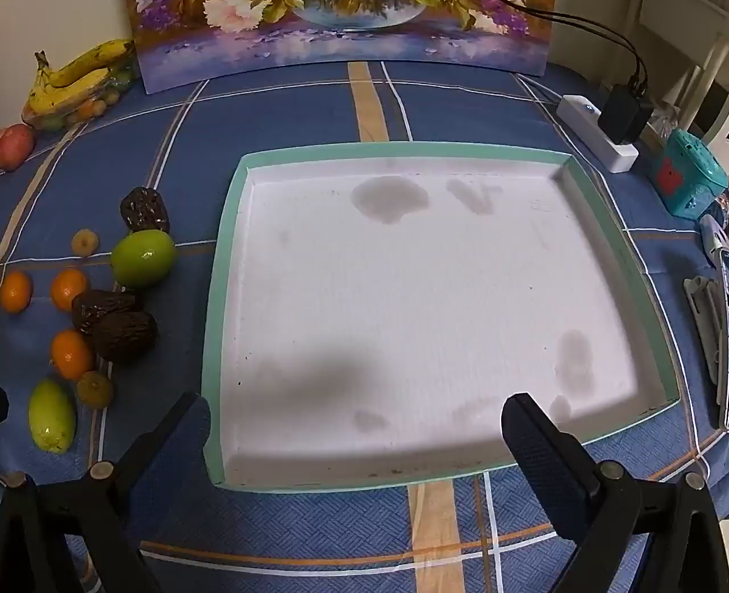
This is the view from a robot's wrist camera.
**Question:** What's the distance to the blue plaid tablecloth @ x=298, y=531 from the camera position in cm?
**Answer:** 15.4 cm

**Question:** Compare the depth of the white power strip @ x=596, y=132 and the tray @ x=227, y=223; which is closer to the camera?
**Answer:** the tray

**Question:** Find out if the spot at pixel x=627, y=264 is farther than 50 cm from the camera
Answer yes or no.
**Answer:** no

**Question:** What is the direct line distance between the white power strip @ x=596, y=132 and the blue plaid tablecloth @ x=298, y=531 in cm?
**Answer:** 46.8 cm

